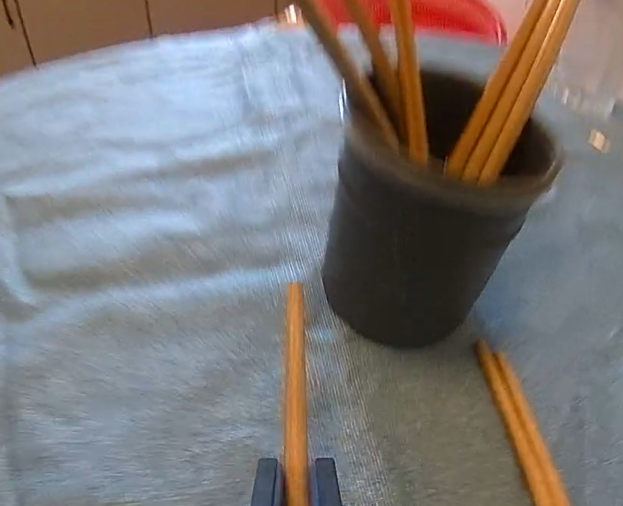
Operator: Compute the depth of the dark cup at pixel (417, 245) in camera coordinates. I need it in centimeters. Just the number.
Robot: 16.0
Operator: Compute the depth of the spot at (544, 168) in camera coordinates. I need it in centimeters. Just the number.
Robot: 15.2
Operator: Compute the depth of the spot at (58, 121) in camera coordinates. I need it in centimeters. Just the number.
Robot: 33.3
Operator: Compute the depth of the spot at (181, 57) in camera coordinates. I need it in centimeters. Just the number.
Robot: 40.4
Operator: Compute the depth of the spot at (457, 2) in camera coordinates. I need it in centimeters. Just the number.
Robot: 77.0
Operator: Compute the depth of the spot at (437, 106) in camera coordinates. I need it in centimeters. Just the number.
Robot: 18.5
